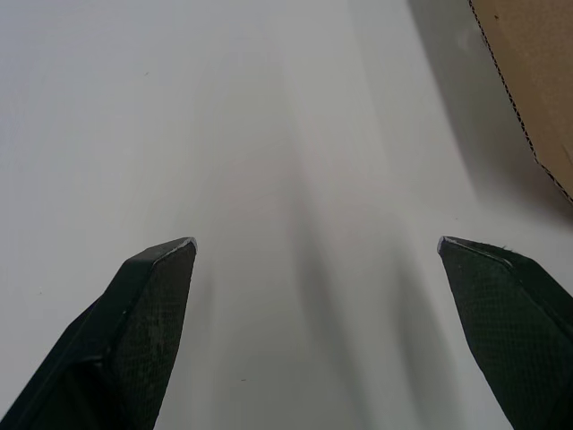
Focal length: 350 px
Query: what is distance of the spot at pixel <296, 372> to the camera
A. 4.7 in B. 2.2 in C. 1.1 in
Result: A
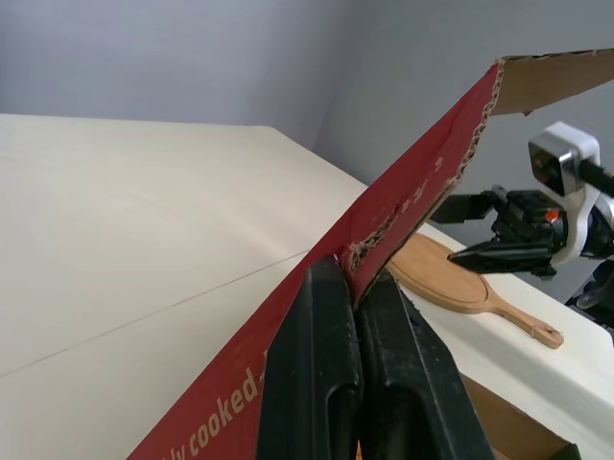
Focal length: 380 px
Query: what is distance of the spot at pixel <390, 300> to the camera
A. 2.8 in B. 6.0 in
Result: A
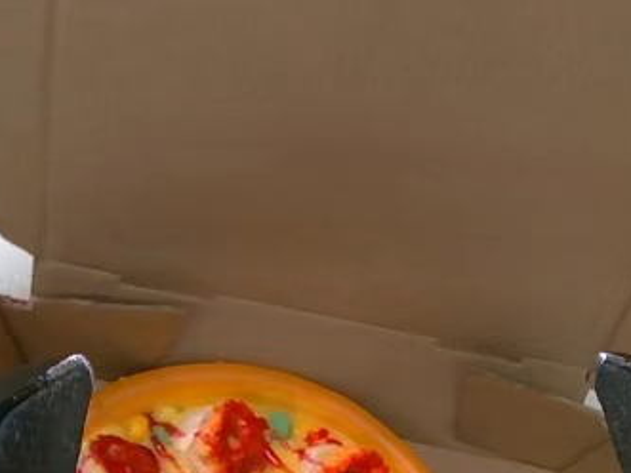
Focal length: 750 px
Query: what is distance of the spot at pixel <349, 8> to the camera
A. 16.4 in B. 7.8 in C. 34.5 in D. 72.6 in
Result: B
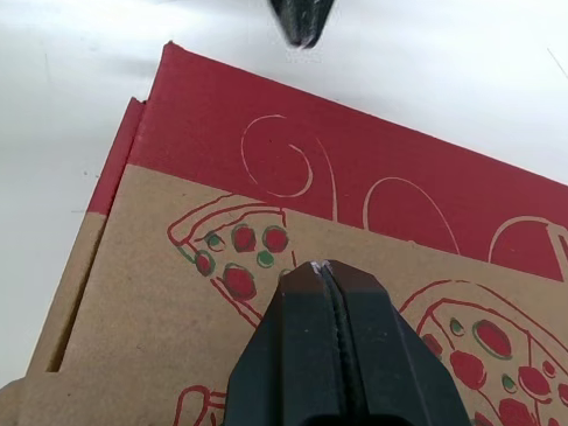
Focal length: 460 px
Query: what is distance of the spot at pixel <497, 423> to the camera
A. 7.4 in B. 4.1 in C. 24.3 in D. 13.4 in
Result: B
